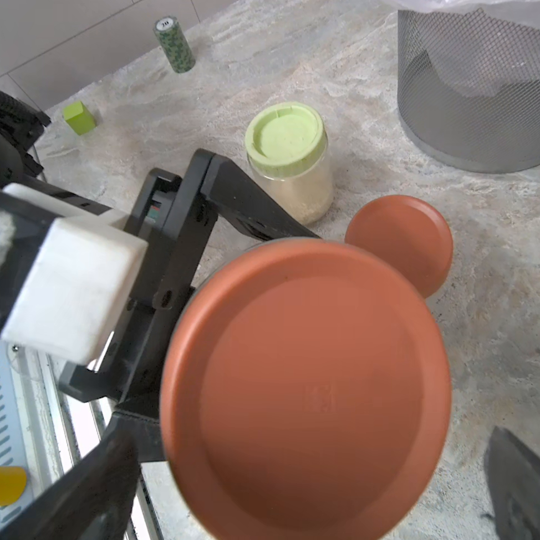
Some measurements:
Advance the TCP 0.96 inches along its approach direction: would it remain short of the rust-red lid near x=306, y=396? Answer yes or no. No.
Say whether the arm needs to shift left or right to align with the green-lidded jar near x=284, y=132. Left.
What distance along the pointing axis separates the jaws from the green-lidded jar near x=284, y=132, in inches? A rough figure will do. 13 inches.
